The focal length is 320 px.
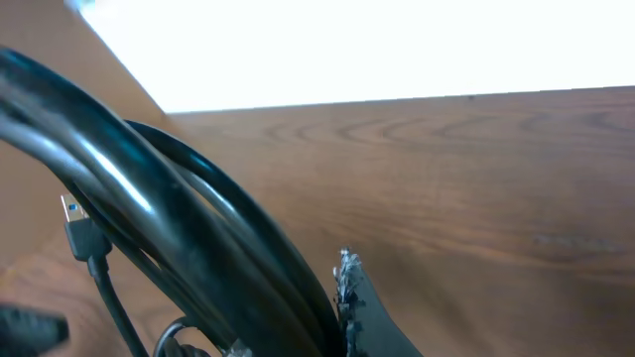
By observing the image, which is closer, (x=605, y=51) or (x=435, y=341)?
(x=435, y=341)

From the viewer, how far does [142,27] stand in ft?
2.705

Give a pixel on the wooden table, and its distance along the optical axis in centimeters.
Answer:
(476, 188), 49.7 centimeters

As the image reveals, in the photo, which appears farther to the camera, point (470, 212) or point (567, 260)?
point (470, 212)

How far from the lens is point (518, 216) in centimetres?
44.6

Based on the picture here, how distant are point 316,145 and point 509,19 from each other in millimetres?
408

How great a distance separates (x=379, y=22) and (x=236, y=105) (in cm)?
49.2

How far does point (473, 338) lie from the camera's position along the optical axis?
14.67 inches

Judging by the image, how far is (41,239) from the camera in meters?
0.859

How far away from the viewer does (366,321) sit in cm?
6.2

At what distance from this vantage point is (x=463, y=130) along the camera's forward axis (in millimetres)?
582

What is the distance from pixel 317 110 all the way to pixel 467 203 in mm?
428

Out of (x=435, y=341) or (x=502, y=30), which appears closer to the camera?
(x=435, y=341)

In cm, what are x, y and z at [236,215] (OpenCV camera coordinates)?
(-1.9, 0.9, 7.7)

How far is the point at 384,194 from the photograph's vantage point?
0.554 metres

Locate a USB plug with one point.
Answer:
[80, 230]

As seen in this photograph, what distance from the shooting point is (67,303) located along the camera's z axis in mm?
659

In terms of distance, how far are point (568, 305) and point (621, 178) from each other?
0.204m

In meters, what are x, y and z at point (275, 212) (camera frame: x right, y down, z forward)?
(-0.075, 0.068, 0.618)
